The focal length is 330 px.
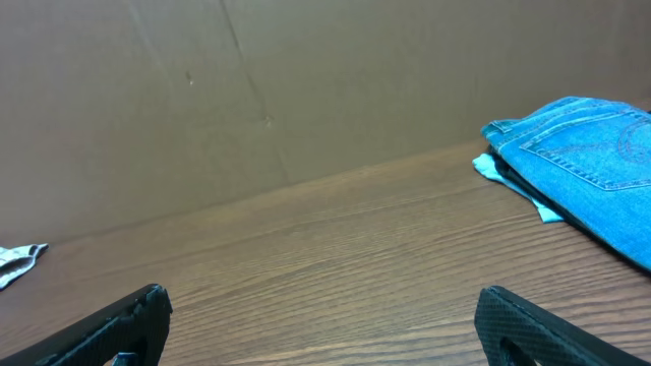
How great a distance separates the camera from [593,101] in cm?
46.5

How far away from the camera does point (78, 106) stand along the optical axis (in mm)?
585

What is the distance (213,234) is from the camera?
1.837 ft

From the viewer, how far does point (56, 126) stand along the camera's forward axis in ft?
1.973

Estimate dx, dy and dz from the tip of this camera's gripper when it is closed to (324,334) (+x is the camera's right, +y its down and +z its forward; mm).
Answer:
(2, 111, 218)

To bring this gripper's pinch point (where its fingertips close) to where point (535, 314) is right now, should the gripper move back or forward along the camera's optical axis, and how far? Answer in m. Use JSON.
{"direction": "back", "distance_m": 0.023}

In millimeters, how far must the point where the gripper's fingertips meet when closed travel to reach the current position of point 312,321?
259

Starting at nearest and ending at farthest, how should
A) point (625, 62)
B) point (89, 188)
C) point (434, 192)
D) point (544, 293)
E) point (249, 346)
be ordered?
1. point (544, 293)
2. point (249, 346)
3. point (434, 192)
4. point (625, 62)
5. point (89, 188)

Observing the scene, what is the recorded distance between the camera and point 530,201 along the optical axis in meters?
0.403

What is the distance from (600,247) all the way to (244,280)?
0.389m

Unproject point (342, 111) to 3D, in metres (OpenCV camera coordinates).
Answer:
(0.035, -0.124, 0.584)

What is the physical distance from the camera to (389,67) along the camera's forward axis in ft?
1.808

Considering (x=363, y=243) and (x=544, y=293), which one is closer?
(x=544, y=293)

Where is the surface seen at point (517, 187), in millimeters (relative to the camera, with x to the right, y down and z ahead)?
(256, 8, 431)

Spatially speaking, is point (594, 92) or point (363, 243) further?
point (594, 92)

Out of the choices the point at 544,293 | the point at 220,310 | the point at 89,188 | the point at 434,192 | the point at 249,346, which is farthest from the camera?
the point at 89,188

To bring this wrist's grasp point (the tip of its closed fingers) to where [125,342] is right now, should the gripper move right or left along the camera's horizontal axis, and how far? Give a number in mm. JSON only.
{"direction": "left", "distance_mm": 45}

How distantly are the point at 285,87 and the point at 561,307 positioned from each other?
478mm

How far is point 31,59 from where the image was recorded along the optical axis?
55.0 centimetres

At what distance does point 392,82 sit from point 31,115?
0.650 m

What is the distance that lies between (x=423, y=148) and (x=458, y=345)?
0.402 meters

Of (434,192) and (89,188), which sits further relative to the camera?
(89,188)

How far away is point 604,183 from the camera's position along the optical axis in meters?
0.341

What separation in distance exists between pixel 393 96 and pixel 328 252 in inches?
11.93

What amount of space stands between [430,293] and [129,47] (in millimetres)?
582

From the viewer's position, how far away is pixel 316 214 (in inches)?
20.60

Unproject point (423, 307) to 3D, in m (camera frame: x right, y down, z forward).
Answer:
(0.095, 0.119, 0.310)
